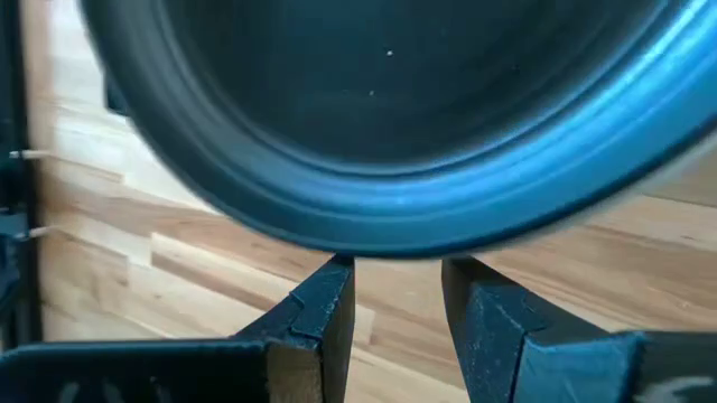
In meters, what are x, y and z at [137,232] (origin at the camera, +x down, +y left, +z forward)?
(0.037, 0.273, 0.430)

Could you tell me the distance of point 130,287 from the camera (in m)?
0.452

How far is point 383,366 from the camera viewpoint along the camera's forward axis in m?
0.335

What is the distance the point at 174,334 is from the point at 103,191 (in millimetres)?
194

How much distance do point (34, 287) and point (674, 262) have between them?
749 millimetres

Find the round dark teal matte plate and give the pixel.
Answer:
[391, 123]

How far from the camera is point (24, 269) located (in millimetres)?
506

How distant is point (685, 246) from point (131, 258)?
539 mm

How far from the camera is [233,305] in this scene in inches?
15.43

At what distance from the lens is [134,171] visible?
41.3 centimetres

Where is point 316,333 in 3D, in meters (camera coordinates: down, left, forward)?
(0.021, 0.008, 0.059)

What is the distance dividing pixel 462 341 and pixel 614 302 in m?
0.232

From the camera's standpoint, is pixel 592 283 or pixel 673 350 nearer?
pixel 673 350

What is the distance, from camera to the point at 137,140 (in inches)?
15.89

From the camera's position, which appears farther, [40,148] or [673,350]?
[40,148]

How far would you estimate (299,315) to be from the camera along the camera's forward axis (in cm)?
6.5

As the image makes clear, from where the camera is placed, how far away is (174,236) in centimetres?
40.7

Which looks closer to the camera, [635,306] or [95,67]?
[635,306]
